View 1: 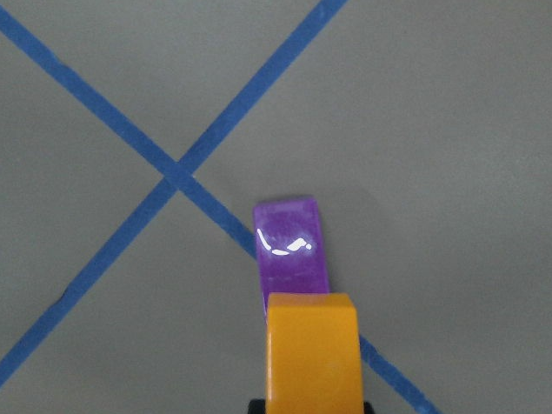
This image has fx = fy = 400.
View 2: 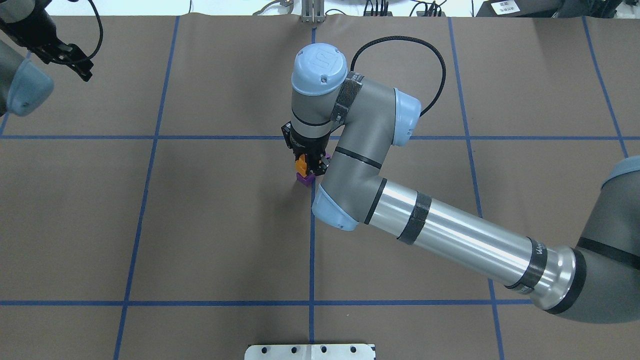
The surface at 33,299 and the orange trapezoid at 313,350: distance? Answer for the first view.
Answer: 0.171 meters
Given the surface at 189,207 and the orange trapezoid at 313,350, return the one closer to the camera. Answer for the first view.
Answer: the orange trapezoid at 313,350
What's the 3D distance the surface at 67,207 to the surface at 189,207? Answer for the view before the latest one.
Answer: 0.066 meters
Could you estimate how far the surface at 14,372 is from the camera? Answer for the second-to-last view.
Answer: 0.229 meters
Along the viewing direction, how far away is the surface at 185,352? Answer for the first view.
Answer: 0.222 meters
